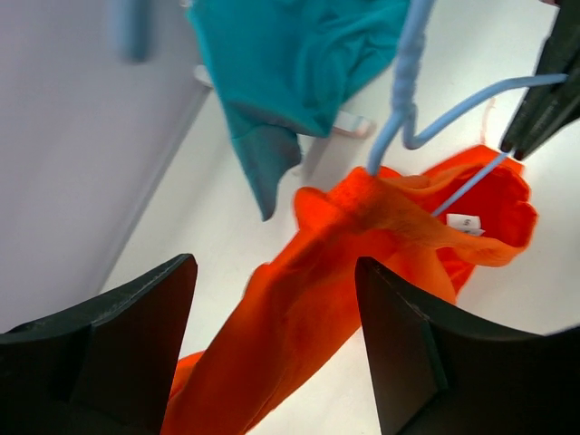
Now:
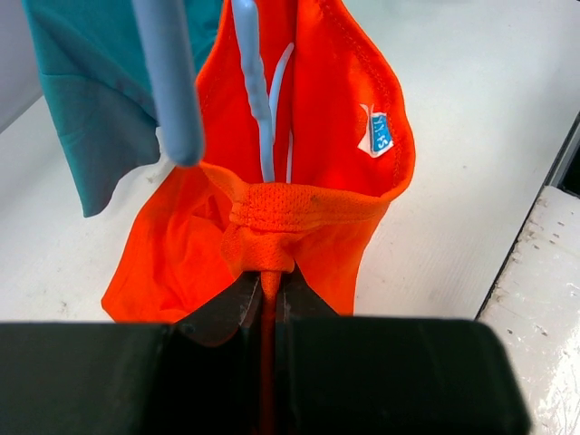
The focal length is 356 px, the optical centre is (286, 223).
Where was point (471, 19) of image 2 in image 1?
out of view
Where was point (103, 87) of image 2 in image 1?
[266, 127]
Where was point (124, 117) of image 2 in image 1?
[280, 141]
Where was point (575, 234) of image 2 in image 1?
out of view
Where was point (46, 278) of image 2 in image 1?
[235, 259]
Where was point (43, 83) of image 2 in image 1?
[233, 144]
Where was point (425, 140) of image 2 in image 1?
hidden
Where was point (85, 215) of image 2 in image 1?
[264, 220]
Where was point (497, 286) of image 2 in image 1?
out of view
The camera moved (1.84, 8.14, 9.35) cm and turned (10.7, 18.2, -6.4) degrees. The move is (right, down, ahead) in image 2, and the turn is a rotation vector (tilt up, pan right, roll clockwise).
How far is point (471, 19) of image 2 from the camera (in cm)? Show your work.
Same point in image 1: out of view, so can't triangulate
Depth by eye ≈ 55.7 cm
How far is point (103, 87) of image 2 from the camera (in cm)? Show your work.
Same point in image 1: (266, 127)
Lens distortion: small
With the camera's turn undone = (266, 127) rotated by (-10.7, -18.2, 6.4) degrees = (157, 184)
Parallax in y = 184 − 87 = 97 px
Pixels from centre = 184 − 223 = -39 px
Depth = (focal length × move down − pixels from centre × move ahead) / parallax = (356 × 8.14 − (-39) × 9.35) / 97 = (2897.84 − (-364.65)) / 97 = 3262.49 / 97 = 33.6 cm
